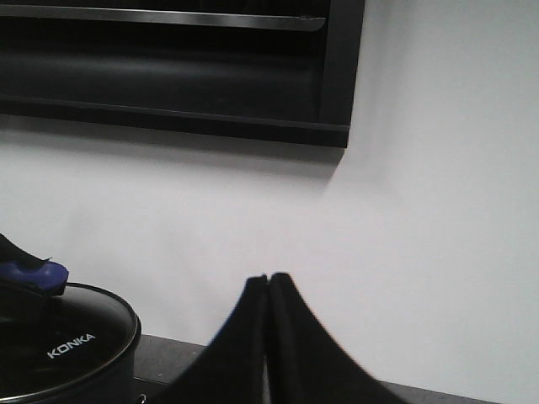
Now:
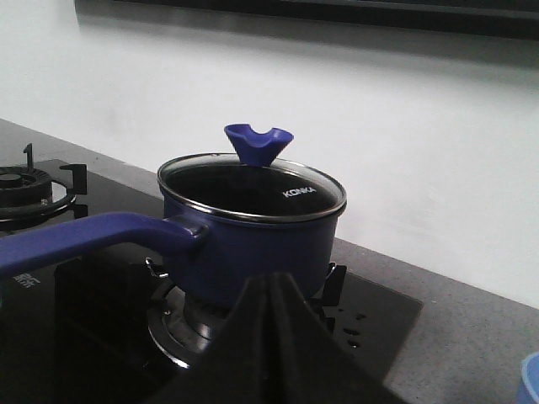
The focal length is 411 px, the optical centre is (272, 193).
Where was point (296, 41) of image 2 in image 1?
[97, 140]
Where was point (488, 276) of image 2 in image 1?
hidden
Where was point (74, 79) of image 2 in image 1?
out of view
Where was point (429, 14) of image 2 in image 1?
[216, 121]
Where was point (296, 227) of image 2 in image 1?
[69, 395]
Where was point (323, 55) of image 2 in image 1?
[128, 153]
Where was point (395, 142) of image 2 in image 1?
[212, 233]
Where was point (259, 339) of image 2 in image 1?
on the gripper
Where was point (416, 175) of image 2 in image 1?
[236, 263]
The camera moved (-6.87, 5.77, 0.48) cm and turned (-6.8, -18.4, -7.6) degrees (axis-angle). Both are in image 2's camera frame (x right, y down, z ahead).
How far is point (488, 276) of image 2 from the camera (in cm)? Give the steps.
In image 1: hidden, so can't triangulate
Depth: about 54.7 cm
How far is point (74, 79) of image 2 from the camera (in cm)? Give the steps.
In image 1: out of view, so can't triangulate
Depth: about 87.9 cm
